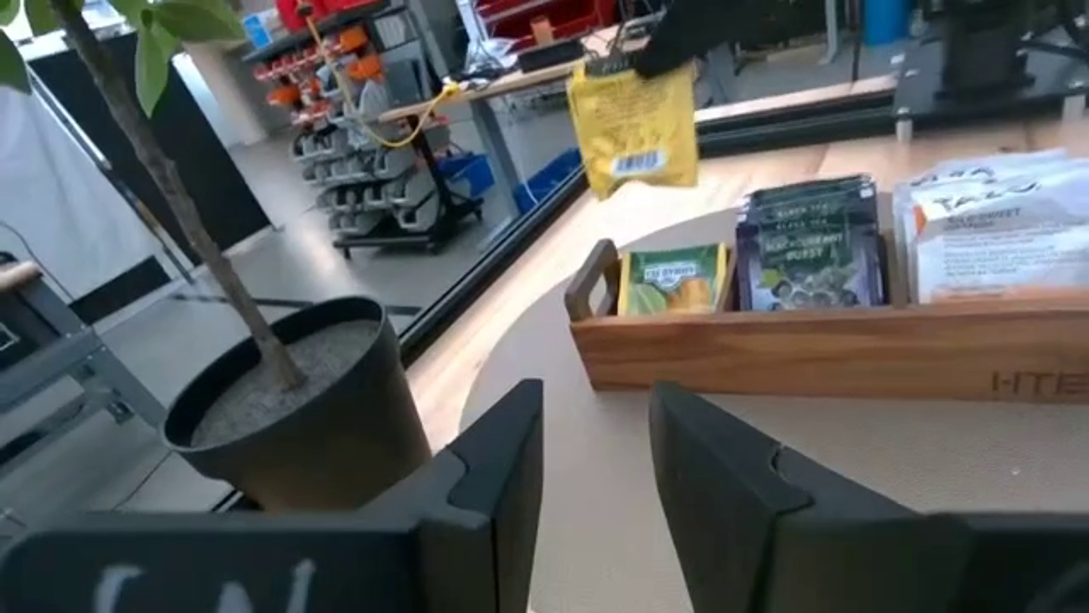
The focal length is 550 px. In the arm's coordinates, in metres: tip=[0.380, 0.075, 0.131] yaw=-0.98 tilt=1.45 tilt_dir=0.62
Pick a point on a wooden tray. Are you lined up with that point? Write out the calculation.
Wooden tray: at (817, 348)
Spot straight below the gripper: below the image
Gap right in the image ≈ 0.092 m
Gap up in the image ≈ 0.130 m
Image right, in the arm's axes = (cos(yaw), sin(yaw)) = (cos(-0.98), sin(-0.98)) = (0.557, -0.830)
Image up, in the arm's axes = (-sin(yaw), cos(yaw)) = (0.830, 0.557)
Move = gap right · image right + gap up · image up = 0.092 · (0.557, -0.830) + 0.130 · (0.830, 0.557) = (0.159, -0.004) m
Target = tip + move = (0.380, 0.075) + (0.159, -0.004) = (0.539, 0.071) m
Distance to move = √(0.159² + (-0.004)²) = 0.159 m
Lined up (within 0.02 m)? 0.159 ≥ 0.02, so no
